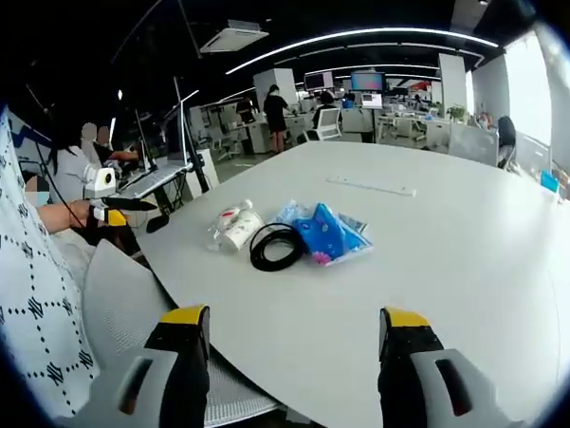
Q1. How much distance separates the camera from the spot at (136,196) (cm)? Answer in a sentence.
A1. From the viewpoint of this photo, the spot at (136,196) is 55.0 centimeters away.

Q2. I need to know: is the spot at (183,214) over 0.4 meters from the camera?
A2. yes

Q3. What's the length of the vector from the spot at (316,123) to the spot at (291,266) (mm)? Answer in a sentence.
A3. Measured in 3D, the distance from the spot at (316,123) to the spot at (291,266) is 3028 millimeters.

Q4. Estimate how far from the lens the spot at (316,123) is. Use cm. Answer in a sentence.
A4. The spot at (316,123) appears at a camera distance of 293.4 centimeters.

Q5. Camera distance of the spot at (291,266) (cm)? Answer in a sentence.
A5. The depth of the spot at (291,266) is 36.5 centimeters.

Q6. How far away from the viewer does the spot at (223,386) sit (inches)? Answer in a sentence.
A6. In this image, the depth of the spot at (223,386) is roughly 7.2 inches.

